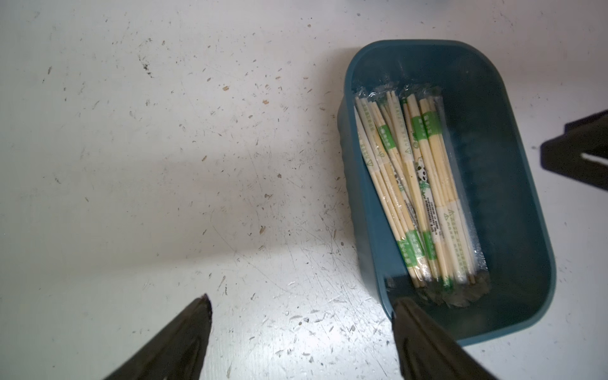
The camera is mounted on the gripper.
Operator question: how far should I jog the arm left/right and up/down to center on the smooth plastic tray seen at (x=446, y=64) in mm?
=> right by 153 / up by 97
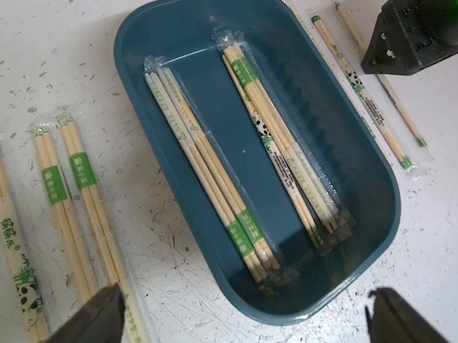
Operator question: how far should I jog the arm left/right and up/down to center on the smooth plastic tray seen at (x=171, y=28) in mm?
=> left by 68 / up by 48
